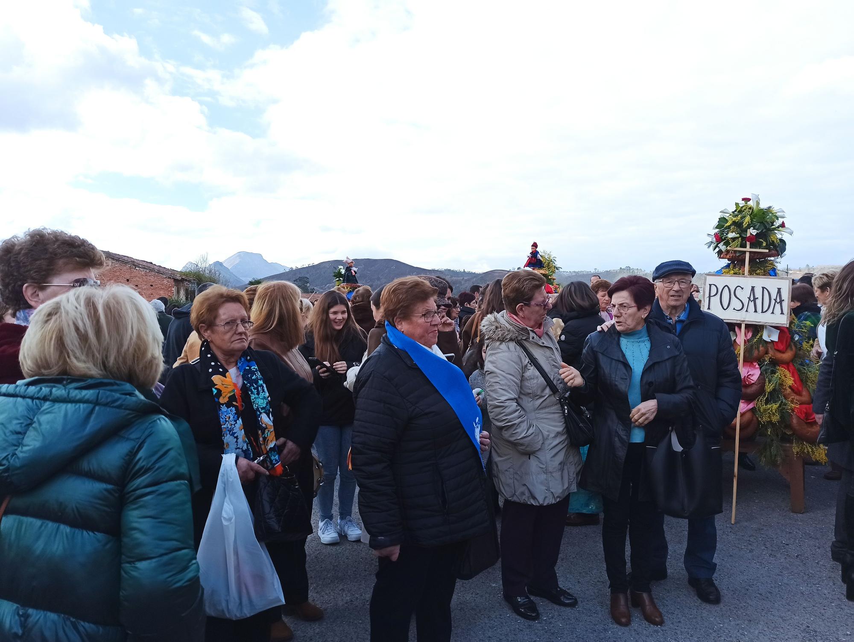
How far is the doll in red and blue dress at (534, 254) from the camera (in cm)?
752.0
